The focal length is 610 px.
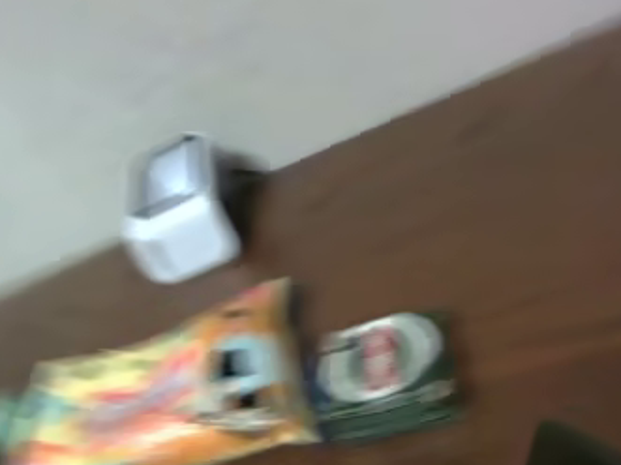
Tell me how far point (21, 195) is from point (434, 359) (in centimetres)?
56.0

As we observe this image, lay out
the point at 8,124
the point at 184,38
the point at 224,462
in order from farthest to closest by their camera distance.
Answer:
the point at 8,124
the point at 184,38
the point at 224,462

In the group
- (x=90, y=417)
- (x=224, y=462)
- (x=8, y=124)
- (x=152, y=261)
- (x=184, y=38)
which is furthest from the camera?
(x=8, y=124)

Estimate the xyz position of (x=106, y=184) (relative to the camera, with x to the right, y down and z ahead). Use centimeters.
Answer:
(-23.2, -5.5, 66.8)

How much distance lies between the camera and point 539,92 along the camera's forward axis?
51.0cm

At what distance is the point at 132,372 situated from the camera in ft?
1.31

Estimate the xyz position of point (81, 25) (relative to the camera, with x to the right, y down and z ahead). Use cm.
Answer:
(-22.3, -20.3, 57.4)

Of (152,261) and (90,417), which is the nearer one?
(90,417)

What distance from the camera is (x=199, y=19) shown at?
0.57m

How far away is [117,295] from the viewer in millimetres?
589

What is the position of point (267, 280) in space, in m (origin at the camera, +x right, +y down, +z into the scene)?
(-0.035, 0.038, 0.479)

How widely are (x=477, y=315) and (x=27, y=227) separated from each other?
0.56m

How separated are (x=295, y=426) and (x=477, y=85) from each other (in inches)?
14.98

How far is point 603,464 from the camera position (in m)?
0.08

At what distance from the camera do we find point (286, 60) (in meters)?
0.59

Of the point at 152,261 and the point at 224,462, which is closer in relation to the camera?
the point at 224,462

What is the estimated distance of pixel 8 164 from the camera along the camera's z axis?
65.8cm

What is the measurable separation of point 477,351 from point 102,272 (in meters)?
0.45

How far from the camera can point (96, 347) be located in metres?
0.53

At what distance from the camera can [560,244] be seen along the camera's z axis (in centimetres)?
36.4

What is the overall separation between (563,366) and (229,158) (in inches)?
16.69

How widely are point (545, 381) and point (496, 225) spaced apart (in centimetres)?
13.0

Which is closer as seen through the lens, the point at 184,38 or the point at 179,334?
the point at 179,334
